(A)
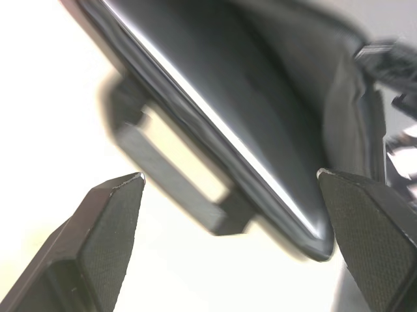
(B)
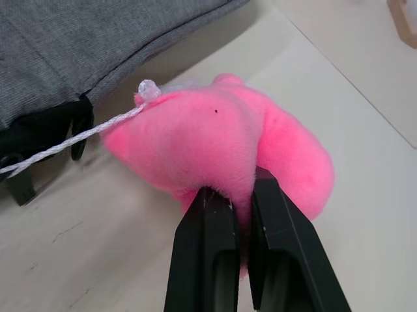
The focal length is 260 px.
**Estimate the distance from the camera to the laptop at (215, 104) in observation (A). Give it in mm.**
209 mm

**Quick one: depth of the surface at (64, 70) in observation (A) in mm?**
162 mm

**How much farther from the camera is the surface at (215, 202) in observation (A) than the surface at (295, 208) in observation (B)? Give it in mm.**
133 mm

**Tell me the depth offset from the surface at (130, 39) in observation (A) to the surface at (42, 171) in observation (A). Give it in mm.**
-54 mm

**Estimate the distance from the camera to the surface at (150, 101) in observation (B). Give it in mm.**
97 mm

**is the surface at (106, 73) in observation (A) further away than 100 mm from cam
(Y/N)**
Y

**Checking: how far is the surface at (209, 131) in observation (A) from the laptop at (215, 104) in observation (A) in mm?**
25 mm

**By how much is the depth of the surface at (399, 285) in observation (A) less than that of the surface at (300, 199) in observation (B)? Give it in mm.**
37 mm

